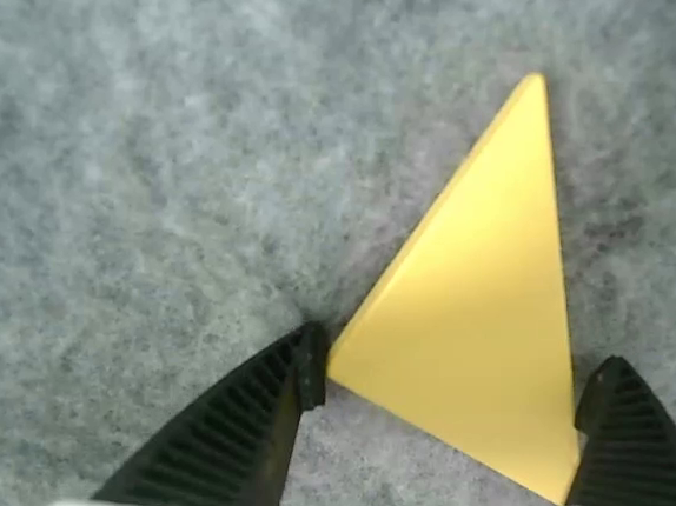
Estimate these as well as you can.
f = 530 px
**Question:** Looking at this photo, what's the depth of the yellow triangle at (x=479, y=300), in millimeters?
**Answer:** approx. 104 millimeters

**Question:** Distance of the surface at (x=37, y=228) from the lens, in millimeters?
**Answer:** approx. 110 millimeters

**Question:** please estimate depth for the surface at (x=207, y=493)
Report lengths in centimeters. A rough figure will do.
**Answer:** approx. 8 centimeters

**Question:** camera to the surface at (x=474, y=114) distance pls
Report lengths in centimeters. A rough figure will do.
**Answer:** approx. 10 centimeters

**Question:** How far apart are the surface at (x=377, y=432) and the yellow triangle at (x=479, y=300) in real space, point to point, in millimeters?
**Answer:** approx. 43 millimeters

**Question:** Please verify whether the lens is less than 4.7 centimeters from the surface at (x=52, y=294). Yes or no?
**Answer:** no

